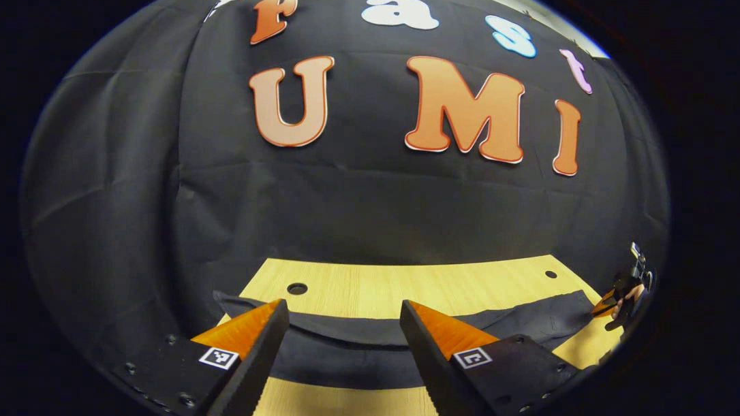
> How far away from the viewer does the pale wooden table at pixel x=377, y=289 sit?
[1] 553 mm
[2] 309 mm
1
> distance camera pixel x=409, y=83
[1] 1086 mm
[2] 508 mm
[3] 238 mm
[4] 2319 mm
2
> How far is pixel x=349, y=295 from me, looking through this camera?
[1] 517 mm
[2] 75 mm
[3] 143 mm
[4] 272 mm
1
> How big is the depth gap between pixel x=382, y=192 and pixel x=390, y=355?
[1] 313 mm
[2] 563 mm
1
> What is the depth value of pixel x=180, y=154?
[1] 272 mm
[2] 552 mm
2
> How far back from the lens is pixel x=386, y=297?
[1] 4071 mm
[2] 519 mm
[3] 2049 mm
[4] 1031 mm
2
> If I'm looking through this camera, how far away is pixel x=217, y=131?
[1] 556 mm
[2] 1669 mm
[3] 802 mm
[4] 1157 mm
1
